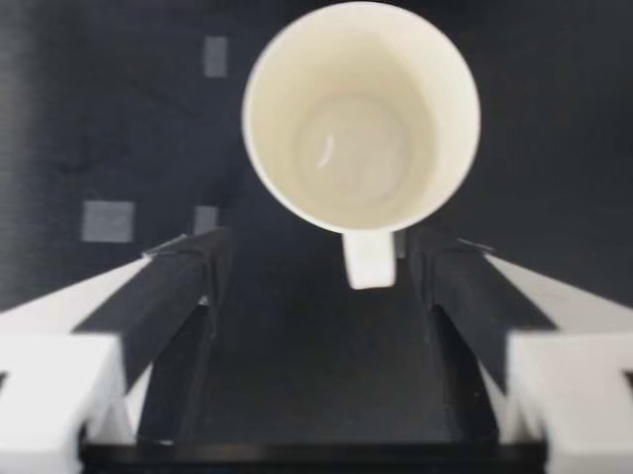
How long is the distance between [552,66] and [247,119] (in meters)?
0.166

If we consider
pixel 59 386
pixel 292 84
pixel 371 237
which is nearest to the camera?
pixel 59 386

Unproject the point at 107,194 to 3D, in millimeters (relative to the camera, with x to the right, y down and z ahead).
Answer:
(-97, -25, 297)

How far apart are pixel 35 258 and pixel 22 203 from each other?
0.026 meters

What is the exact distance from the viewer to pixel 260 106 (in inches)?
8.81

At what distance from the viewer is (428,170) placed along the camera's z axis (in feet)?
0.900

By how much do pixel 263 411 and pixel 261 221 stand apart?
8.9cm

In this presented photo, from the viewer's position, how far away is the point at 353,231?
21.2 centimetres

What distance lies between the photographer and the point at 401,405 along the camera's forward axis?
11.67 inches

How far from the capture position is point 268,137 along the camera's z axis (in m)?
0.240

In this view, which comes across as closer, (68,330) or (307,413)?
(68,330)

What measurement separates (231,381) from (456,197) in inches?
5.37

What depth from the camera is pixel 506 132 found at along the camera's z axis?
297 millimetres

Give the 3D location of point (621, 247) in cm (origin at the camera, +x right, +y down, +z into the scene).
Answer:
(14.5, 0.1, 29.6)

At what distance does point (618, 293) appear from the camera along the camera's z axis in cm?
29.7

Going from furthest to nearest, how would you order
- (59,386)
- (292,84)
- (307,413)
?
(307,413), (292,84), (59,386)

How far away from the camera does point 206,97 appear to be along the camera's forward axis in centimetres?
29.7

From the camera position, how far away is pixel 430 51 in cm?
23.1

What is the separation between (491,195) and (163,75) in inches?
6.47

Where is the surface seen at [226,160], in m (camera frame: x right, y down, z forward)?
(-0.041, -0.041, 0.297)

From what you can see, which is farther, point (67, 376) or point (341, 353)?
point (341, 353)

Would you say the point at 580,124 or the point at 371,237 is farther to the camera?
the point at 580,124

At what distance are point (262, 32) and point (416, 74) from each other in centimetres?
8.7
